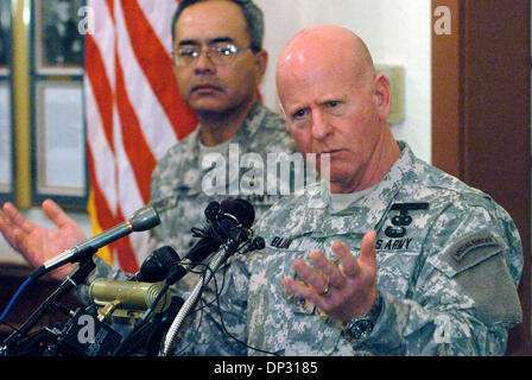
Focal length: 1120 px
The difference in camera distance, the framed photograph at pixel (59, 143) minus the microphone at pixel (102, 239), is 4.7 ft.
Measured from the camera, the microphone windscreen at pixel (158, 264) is 5.1 ft away.
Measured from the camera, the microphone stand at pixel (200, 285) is 5.0 ft away.
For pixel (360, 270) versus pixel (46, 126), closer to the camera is pixel (360, 270).
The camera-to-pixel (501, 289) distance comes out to 5.3 ft.
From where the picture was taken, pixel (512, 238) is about 5.8 ft away.
